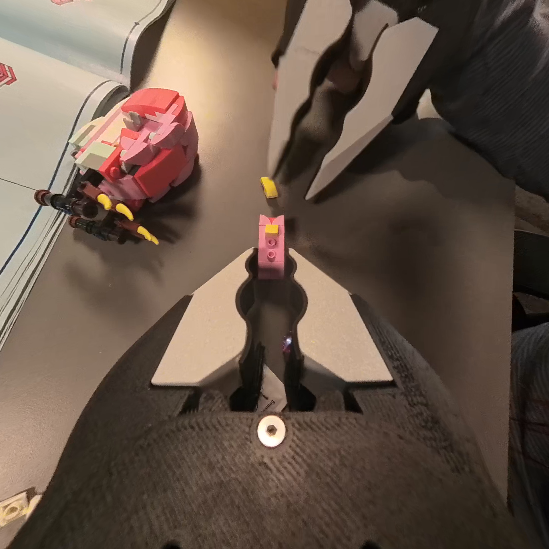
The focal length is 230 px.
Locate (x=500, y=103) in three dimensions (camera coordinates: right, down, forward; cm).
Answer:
(20.4, -15.5, 20.8)

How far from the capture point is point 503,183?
23.9cm

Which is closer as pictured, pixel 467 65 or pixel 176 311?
pixel 176 311

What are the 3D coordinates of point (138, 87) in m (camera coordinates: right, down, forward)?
(-0.098, -0.135, 0.167)

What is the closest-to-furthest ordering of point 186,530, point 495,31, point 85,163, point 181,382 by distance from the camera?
point 186,530 < point 181,382 < point 85,163 < point 495,31

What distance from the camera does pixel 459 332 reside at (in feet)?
0.59

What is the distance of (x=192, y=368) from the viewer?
6.7 cm

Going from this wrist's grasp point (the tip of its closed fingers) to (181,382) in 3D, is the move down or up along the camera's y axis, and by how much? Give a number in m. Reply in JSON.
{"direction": "down", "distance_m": 0.045}

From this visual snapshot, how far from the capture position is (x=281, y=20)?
221 millimetres

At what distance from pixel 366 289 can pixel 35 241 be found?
0.20m

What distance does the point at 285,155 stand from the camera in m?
0.15

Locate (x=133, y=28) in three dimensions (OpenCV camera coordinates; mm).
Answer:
(-98, -171, 160)

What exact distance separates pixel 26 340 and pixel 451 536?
0.17 m

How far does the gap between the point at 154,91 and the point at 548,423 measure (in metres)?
0.39

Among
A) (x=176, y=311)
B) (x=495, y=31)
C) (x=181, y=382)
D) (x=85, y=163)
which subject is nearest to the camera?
(x=181, y=382)

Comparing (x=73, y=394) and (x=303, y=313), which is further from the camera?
(x=73, y=394)

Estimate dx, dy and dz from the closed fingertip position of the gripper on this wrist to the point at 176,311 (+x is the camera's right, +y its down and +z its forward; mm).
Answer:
(-37, 29, -66)

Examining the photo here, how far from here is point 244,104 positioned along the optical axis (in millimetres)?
186

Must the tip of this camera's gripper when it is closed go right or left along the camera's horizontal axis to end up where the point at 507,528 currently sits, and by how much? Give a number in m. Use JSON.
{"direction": "right", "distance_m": 0.042}

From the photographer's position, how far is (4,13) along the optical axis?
0.14 metres

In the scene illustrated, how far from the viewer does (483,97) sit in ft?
0.68

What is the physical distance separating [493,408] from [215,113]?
30.4 centimetres

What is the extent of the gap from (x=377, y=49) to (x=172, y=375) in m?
0.18

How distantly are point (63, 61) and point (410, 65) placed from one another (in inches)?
8.60

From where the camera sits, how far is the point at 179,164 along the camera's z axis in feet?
0.46

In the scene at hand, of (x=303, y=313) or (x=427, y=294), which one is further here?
(x=427, y=294)

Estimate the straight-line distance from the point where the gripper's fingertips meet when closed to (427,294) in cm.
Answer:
12.8
